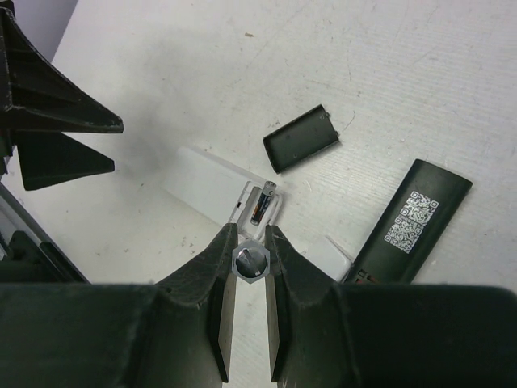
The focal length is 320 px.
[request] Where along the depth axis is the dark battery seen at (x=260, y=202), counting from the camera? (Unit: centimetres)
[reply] I'd say 27.7 cm.
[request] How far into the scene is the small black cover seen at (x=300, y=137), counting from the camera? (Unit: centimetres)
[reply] Its depth is about 28.3 cm.
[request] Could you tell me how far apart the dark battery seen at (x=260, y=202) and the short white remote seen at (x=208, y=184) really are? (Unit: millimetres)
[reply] I get 60 mm.
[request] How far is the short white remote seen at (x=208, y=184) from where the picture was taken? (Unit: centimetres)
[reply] Close to 30.8 cm.
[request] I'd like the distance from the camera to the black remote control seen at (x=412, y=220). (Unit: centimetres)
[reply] Maybe 21.8 cm.
